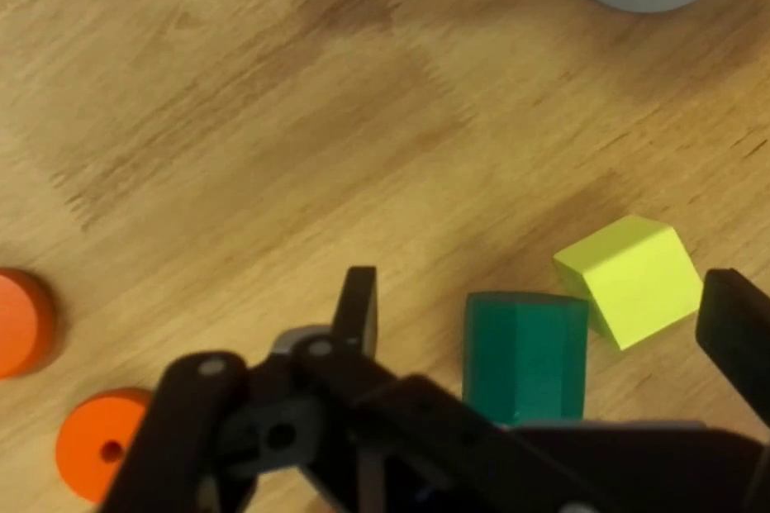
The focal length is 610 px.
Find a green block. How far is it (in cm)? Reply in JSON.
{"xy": [525, 359], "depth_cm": 18.4}
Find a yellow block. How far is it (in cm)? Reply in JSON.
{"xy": [640, 282], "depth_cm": 19.2}
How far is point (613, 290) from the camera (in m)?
0.192
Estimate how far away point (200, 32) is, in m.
0.213
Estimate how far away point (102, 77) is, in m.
0.211
